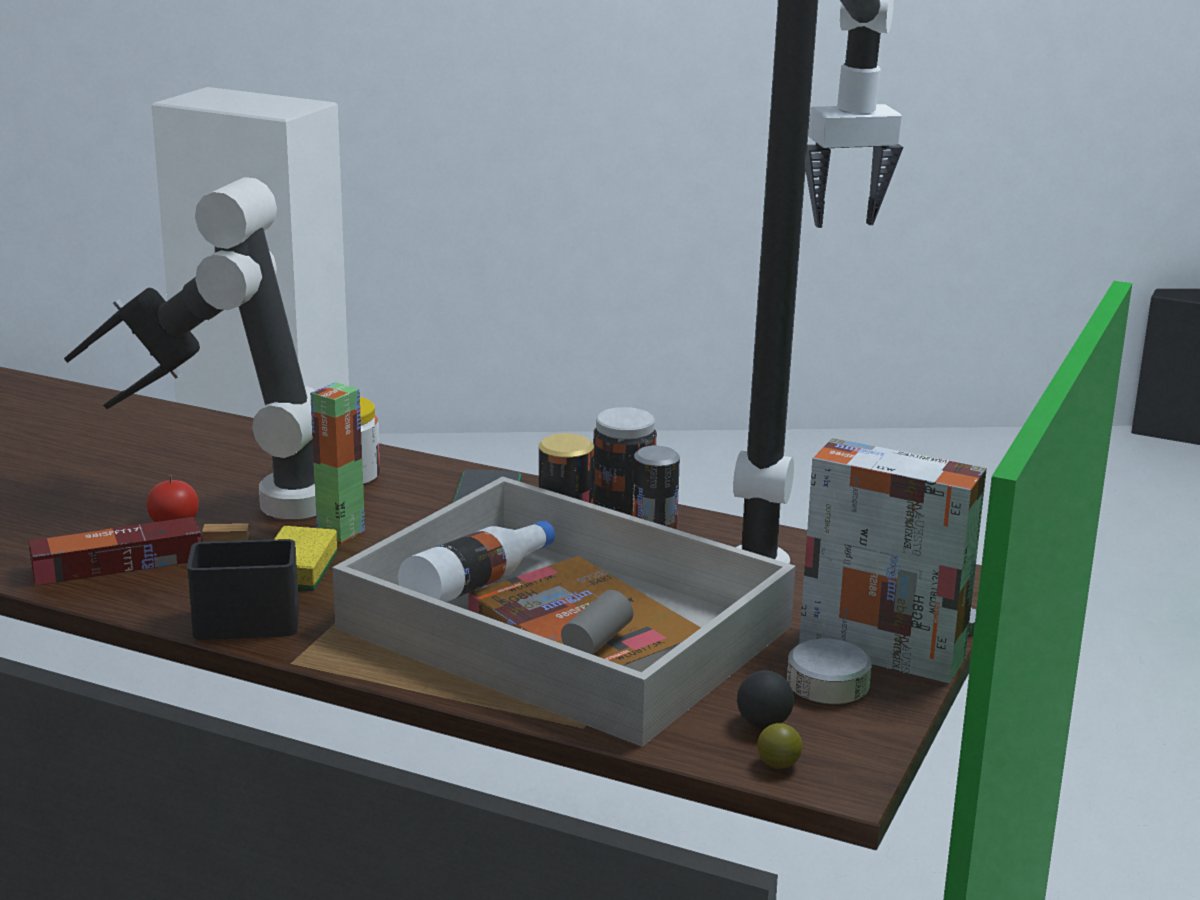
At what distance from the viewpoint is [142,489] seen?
89.04 inches

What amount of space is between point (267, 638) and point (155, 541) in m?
0.228

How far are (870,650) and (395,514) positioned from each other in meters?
0.646

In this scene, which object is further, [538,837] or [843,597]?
[843,597]

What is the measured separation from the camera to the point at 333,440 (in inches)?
81.72

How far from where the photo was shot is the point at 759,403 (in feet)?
6.422

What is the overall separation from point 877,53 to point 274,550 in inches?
38.42

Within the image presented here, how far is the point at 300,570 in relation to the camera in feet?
6.577

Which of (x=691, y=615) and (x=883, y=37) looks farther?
(x=883, y=37)

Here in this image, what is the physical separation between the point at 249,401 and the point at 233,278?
152.5 cm

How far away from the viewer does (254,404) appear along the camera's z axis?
356.0 cm

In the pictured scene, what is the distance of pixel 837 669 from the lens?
5.917 feet

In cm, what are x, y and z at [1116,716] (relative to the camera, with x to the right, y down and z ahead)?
(96.6, 49.9, 331.9)

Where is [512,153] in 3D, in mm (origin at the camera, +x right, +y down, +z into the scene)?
(-210, -712, 4260)

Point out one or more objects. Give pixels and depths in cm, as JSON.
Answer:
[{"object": "bin", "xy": [243, 589], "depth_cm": 188.9}, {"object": "ball", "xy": [779, 746], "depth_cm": 167.4}]

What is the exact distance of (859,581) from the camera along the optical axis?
1855 mm

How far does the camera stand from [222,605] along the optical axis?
1894mm

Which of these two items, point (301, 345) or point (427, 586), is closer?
point (427, 586)
